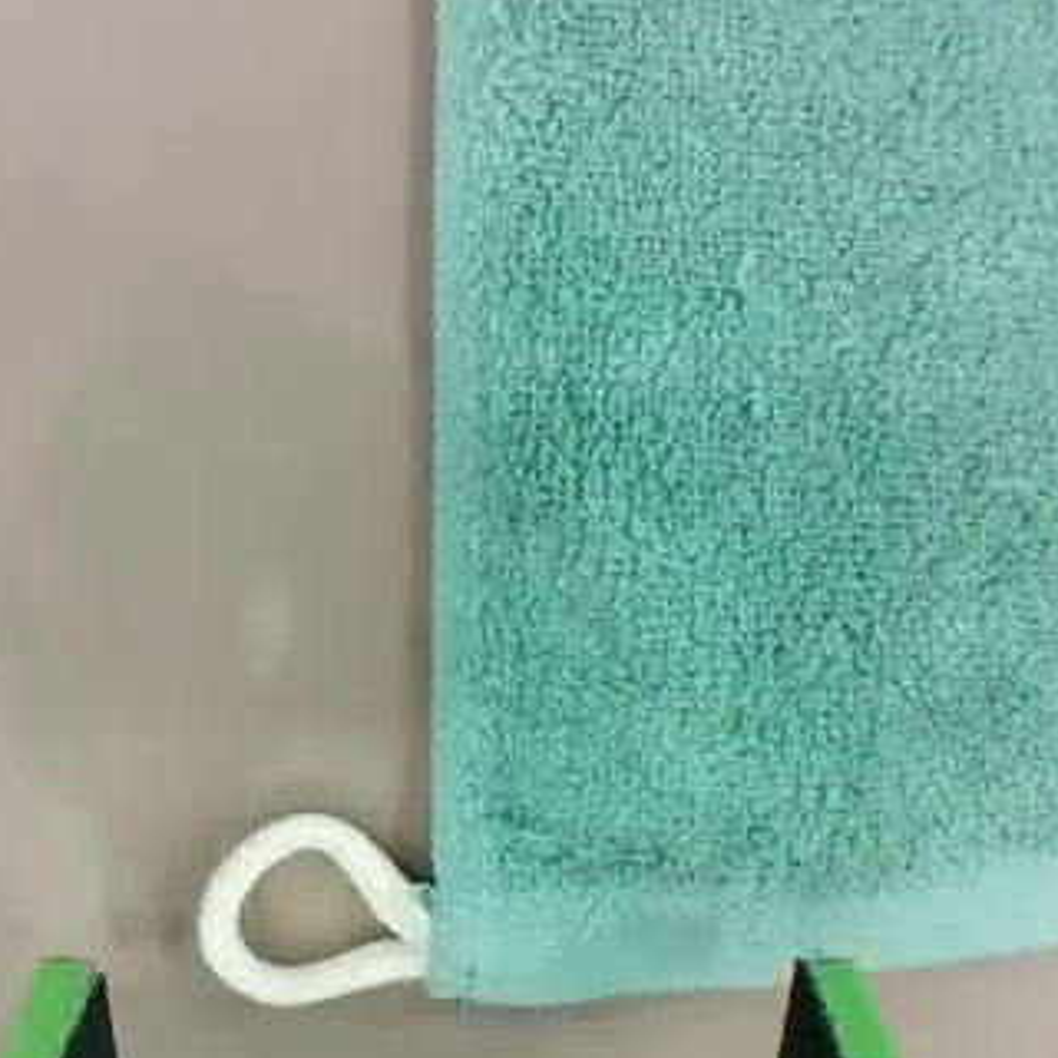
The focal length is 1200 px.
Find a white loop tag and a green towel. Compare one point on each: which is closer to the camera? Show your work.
White loop tag: pixel (391, 960), depth ≈ 15.8 cm
Green towel: pixel (950, 249), depth ≈ 13.2 cm
Depths: 13.2 < 15.8
Closer: green towel
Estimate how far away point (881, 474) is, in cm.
14.1
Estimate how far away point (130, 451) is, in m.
0.136
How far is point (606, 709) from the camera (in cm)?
14.9
